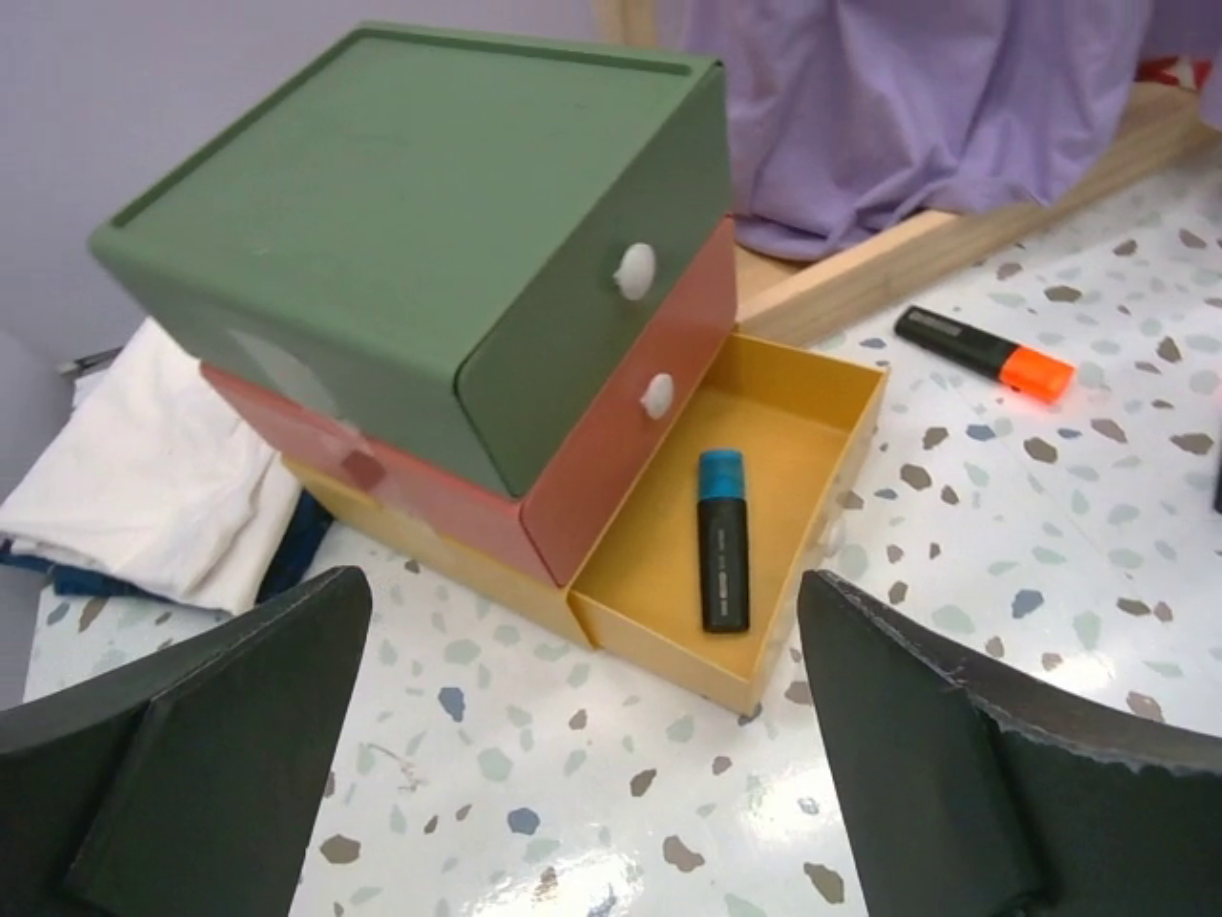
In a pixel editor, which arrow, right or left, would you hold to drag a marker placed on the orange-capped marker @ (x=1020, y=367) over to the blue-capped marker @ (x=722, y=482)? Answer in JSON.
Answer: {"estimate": "left"}
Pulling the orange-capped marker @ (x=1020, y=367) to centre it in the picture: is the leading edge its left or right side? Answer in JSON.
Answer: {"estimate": "left"}
